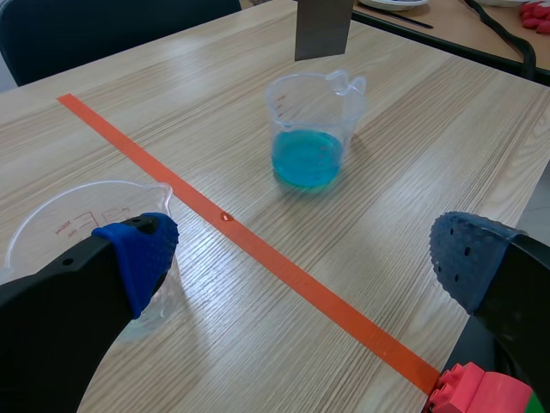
(1) What's the camera's distance to point [63, 287] in inches? Round it. Leave out the unit.
Solution: 3
(2) need distance the red toy block located at [473, 389] to point [141, 138]
Report lengths in inches. Round it. Leave out the unit.
Solution: 16
(3) From the camera, how far is point [193, 268] in inches? Round it. Leave out the unit.
Solution: 11
(4) How far does point [193, 268] sit from point [49, 171] in inches? Round it. Leave out the unit.
Solution: 8
(5) Is distance camera to the red toy block located at [473, 389] smaller than 3 in?
Solution: No
(6) If I'm looking through this camera, how far away is point [129, 367] in inches? Round it. Leave out the unit.
Solution: 9
(7) Is point [141, 138] at less than 12 in from the camera?
Solution: No
